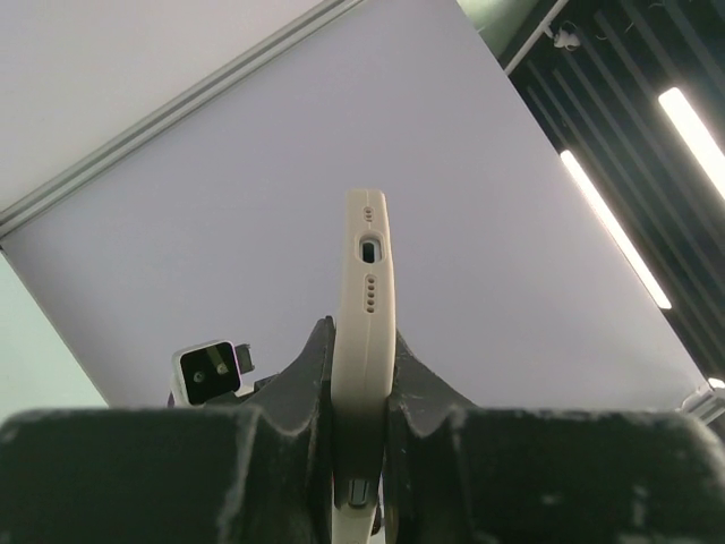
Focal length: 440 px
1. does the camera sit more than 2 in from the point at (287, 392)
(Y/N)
Y
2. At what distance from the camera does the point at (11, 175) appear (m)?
Approximately 0.720 m.
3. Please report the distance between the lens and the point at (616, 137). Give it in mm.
It's roughly 2455 mm from the lens.
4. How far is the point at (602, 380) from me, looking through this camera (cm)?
Estimated at 87.2 cm.
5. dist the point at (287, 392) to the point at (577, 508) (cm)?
Straight line: 6.4 cm.
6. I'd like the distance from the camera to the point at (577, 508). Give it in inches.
It's about 1.2 in away.
